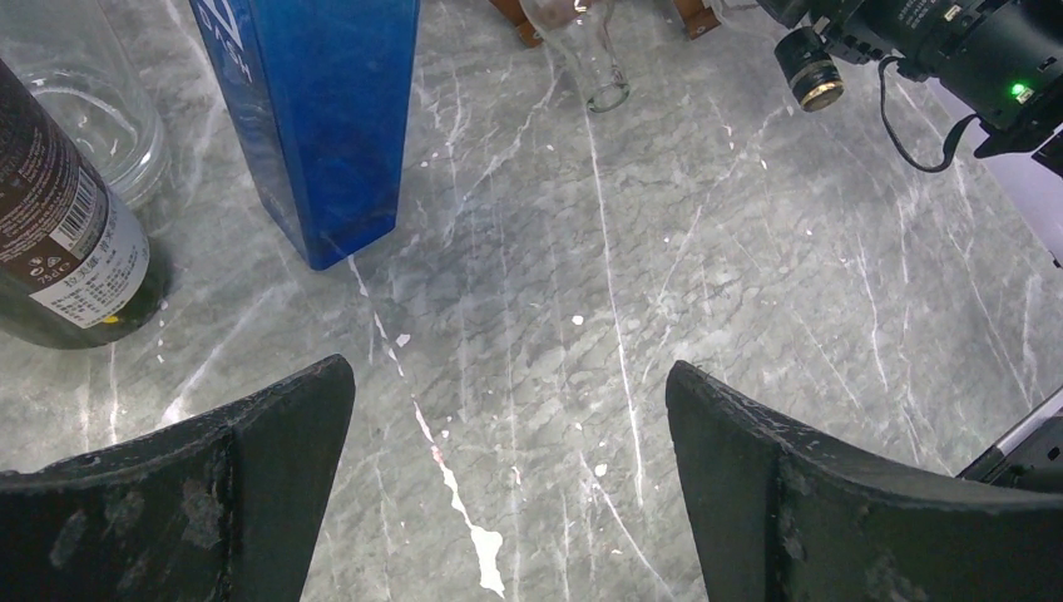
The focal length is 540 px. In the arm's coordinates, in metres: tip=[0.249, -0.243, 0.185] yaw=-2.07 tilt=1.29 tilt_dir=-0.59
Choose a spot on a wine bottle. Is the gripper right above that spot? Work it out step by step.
Wine bottle: at (83, 269)
Going straight down, the gripper lands at: (427, 446)
Error right in the image ≈ -0.151 m
Error up in the image ≈ 0.051 m
Image right, in the arm's axes = (cos(yaw), sin(yaw)) = (cos(-2.07), sin(-2.07)) = (-0.479, -0.878)
Image up, in the arm's axes = (-sin(yaw), cos(yaw)) = (0.878, -0.479)
Move = error right × image right + error up × image up = -0.151 × (-0.479, -0.878) + 0.051 × (0.878, -0.479) = (0.117, 0.108) m
New position = tip + move = (0.249, -0.243) + (0.117, 0.108) = (0.366, -0.135) m
Distance to move = √(0.117² + 0.108²) = 0.159 m
Lined up (within 0.02 m)? 0.159 ≥ 0.02, so no
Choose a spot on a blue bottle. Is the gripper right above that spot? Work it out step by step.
Blue bottle: at (311, 59)
Going straight down, the gripper lands at: (427, 446)
Error right in the image ≈ -0.068 m
Error up in the image ≈ 0.101 m
Image right, in the arm's axes = (cos(yaw), sin(yaw)) = (cos(-2.07), sin(-2.07)) = (-0.479, -0.878)
Image up, in the arm's axes = (-sin(yaw), cos(yaw)) = (0.878, -0.479)
Move = error right × image right + error up × image up = -0.068 × (-0.479, -0.878) + 0.101 × (0.878, -0.479) = (0.121, 0.011) m
New position = tip + move = (0.249, -0.243) + (0.121, 0.011) = (0.370, -0.232) m
Distance to move = √(0.121² + 0.011²) = 0.121 m
Lined up (within 0.02 m)? 0.121 ≥ 0.02, so no
